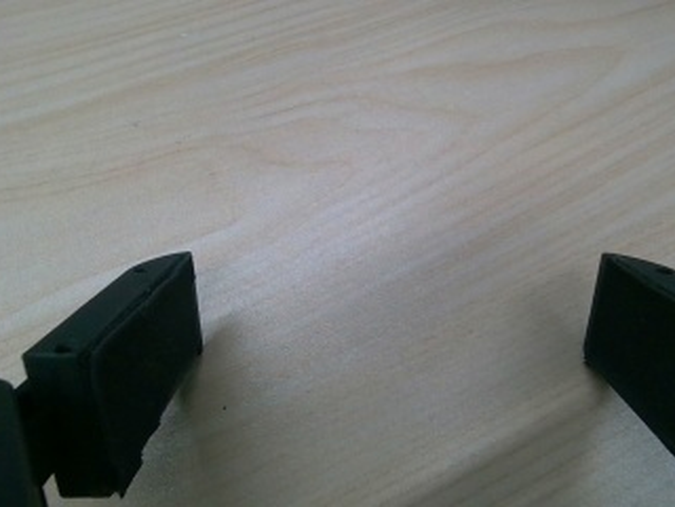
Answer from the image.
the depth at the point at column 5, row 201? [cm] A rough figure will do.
12 centimetres
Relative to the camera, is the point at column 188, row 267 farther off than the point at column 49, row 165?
Nope
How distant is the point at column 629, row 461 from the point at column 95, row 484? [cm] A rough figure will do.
9 centimetres
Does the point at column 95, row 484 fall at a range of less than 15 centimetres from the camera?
Yep
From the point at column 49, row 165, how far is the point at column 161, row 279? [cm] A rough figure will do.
8 centimetres
